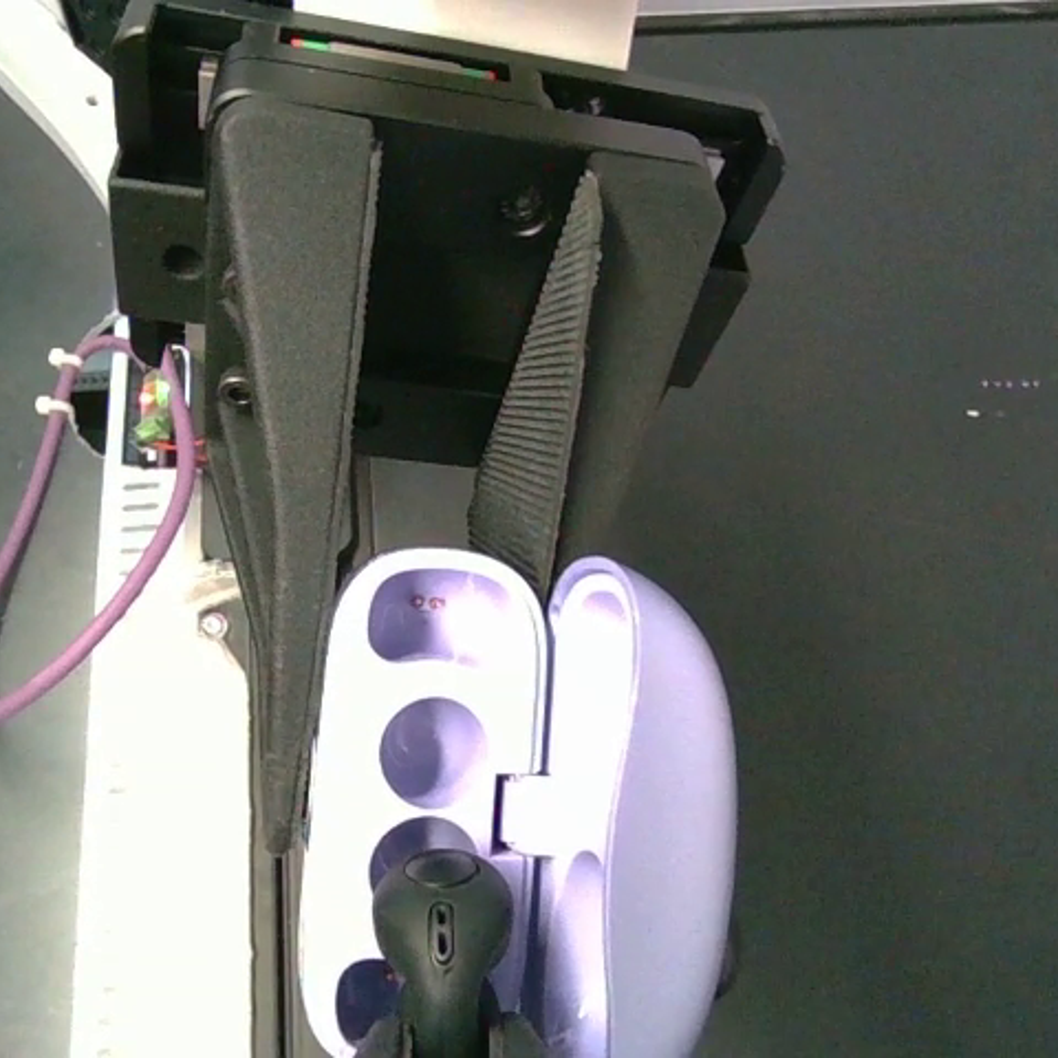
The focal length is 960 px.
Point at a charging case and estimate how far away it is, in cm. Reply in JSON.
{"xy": [523, 743], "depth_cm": 11.8}
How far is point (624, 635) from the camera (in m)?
0.106
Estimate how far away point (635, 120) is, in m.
0.144
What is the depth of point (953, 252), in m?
0.522
